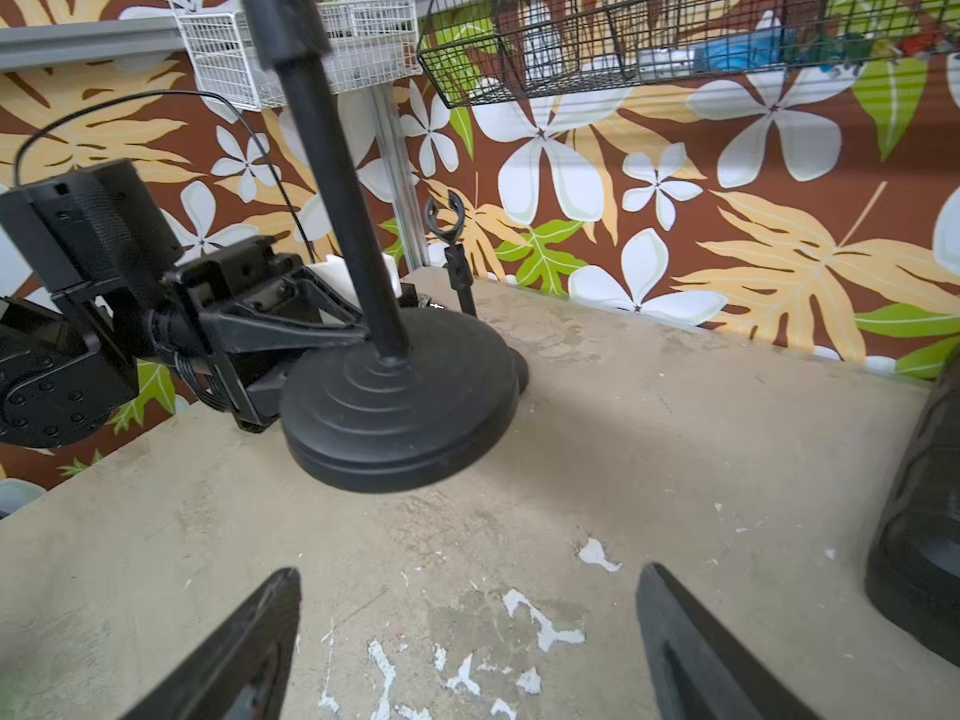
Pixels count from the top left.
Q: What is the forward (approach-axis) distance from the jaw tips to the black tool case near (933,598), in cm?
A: around 8.4 centimetres
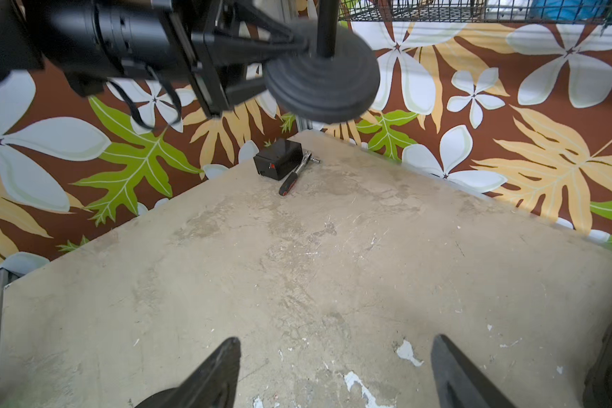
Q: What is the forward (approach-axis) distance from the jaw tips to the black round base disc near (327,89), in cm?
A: around 16.4 centimetres
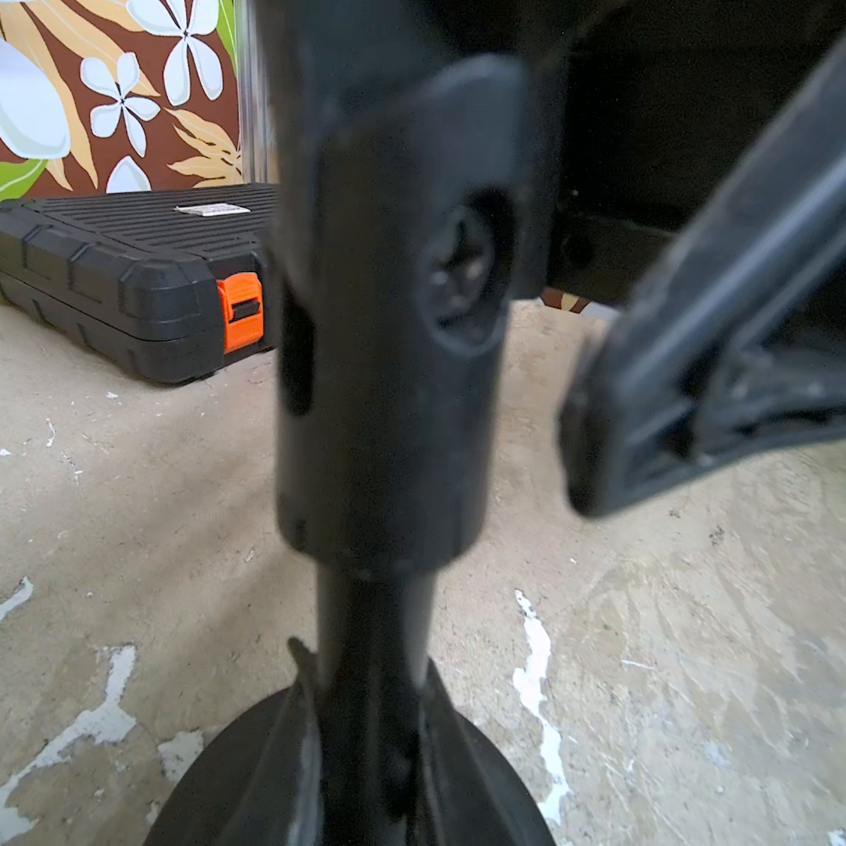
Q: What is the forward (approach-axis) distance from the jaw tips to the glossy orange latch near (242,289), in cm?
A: around 27.8 centimetres
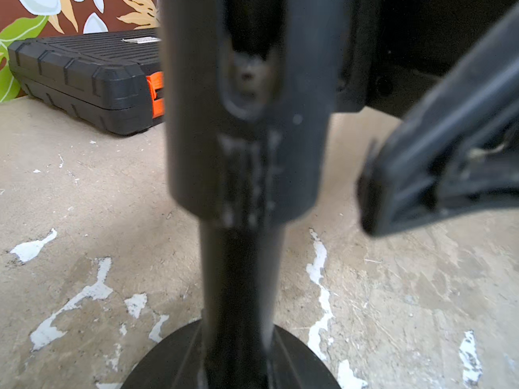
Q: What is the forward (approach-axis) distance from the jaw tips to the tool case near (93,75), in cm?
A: around 26.5 centimetres
